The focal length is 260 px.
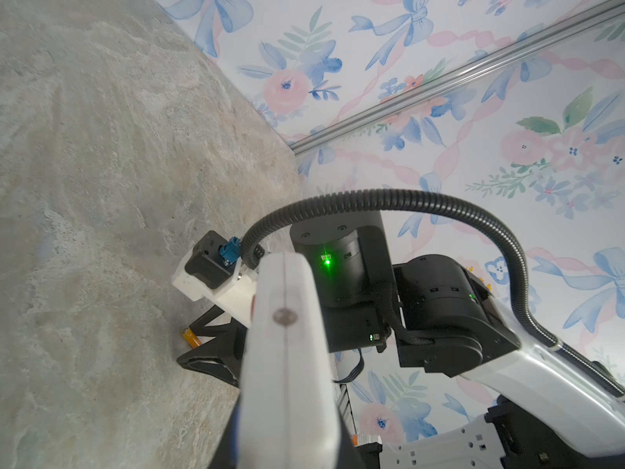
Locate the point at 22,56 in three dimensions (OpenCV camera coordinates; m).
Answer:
(-0.238, -0.137, 0.191)

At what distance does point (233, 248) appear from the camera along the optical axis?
0.652 feet

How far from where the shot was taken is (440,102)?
80.9cm

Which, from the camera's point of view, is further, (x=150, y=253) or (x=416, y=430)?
(x=416, y=430)

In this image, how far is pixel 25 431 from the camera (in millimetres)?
144

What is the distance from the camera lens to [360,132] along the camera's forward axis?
0.87 metres

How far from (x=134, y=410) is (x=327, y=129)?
832mm

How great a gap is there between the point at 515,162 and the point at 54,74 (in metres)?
0.91

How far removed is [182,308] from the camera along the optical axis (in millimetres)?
287

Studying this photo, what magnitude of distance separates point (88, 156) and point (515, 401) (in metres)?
0.45

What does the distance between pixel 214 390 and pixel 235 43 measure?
572 millimetres

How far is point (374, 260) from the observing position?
205 mm

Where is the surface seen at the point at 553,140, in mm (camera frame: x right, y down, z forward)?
(579, -212, 717)

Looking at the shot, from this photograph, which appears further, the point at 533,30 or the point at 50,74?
the point at 533,30

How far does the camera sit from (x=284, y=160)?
0.76 metres

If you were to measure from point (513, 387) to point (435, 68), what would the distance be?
75.0 centimetres

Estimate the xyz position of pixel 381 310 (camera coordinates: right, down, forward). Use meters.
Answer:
(0.052, 0.055, 0.211)

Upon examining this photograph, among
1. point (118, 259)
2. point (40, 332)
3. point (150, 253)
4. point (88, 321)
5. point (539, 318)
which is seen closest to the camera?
point (40, 332)

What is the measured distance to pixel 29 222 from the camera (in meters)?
0.17

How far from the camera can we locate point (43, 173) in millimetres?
187

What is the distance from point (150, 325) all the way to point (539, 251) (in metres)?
0.83

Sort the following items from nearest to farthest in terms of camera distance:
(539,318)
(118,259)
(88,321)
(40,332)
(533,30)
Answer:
(40,332) → (88,321) → (118,259) → (539,318) → (533,30)
